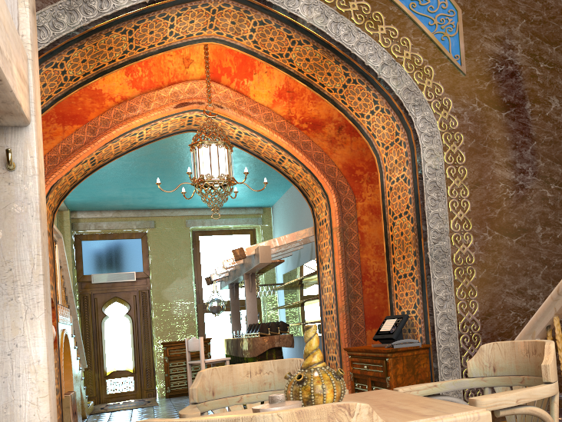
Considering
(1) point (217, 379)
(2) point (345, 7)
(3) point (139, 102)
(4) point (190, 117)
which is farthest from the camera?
(4) point (190, 117)

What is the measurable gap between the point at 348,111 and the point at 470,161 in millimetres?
1561

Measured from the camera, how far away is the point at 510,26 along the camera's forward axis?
6.94 meters

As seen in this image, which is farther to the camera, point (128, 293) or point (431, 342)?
point (128, 293)

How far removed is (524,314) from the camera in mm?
6381

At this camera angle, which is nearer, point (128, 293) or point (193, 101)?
point (193, 101)

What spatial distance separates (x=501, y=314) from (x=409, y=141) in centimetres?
201

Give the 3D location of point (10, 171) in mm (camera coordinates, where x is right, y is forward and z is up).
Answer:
(-1292, 3693, 173)

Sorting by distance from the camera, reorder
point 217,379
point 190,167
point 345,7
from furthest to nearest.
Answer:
1. point 190,167
2. point 345,7
3. point 217,379

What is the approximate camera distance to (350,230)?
31.3ft

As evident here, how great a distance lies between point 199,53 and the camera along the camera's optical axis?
9.21 metres

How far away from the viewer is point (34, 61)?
3910mm

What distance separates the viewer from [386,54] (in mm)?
6471

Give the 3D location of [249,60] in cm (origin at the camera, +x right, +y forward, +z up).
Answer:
(-41, 935, 198)

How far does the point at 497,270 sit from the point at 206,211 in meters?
11.4

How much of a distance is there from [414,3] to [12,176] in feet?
14.5

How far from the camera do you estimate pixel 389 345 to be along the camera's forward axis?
6.53 m

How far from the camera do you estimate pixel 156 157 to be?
12.2 m

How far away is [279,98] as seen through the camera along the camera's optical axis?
9625 mm

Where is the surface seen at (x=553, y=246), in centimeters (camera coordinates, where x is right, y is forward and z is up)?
(287, 659, -35)

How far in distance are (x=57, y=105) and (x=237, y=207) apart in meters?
8.25

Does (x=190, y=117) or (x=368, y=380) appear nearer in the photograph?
(x=368, y=380)

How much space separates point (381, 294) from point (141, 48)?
15.0ft
